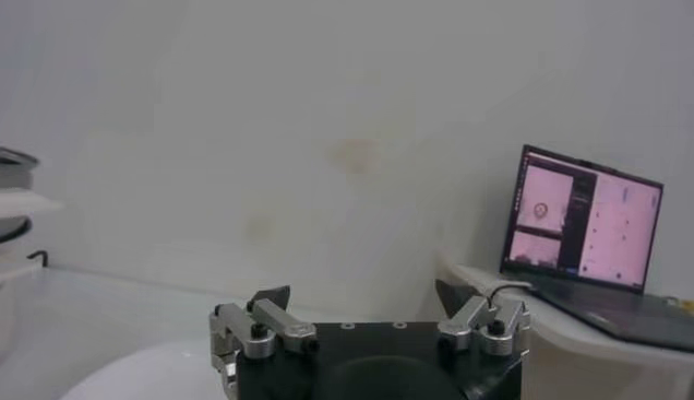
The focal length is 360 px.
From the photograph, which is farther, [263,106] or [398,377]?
[263,106]

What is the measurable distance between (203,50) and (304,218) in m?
0.367

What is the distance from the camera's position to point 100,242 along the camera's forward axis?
0.665 m

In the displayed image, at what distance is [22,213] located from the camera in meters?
0.318

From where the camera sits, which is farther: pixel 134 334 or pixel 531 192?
pixel 531 192

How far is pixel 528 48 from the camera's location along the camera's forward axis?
2.598 feet

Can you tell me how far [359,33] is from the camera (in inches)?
28.40

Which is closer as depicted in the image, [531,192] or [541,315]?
[541,315]

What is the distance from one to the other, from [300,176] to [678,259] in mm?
985

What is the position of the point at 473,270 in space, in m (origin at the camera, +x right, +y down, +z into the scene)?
(0.247, 0.138, 0.701)

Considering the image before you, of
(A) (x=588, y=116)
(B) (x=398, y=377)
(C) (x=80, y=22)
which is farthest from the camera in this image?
(A) (x=588, y=116)

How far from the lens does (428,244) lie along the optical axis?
2.569 feet

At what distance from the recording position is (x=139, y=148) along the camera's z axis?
2.178 feet

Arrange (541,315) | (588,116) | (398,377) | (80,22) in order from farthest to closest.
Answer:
(588,116), (80,22), (541,315), (398,377)

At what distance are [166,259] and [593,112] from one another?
98.8 cm

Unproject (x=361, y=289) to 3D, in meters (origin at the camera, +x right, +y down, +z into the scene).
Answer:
(0.031, 0.189, 0.761)

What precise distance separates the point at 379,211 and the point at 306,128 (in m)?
0.227

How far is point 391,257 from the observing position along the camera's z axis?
769 mm

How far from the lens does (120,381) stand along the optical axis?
0.375 meters

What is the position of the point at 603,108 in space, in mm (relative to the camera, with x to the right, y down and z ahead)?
(605, -214, 838)

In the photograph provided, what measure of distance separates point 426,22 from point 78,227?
0.784m

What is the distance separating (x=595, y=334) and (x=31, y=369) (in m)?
0.675

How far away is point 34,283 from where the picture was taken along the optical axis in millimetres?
577
